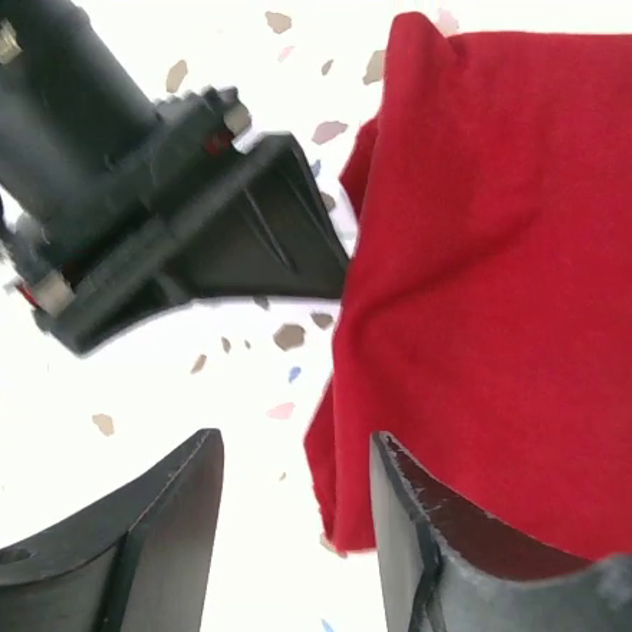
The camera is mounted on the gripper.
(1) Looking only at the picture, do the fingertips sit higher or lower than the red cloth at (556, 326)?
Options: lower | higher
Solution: lower
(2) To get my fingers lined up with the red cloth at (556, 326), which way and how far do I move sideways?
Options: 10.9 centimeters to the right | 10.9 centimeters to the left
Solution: 10.9 centimeters to the right
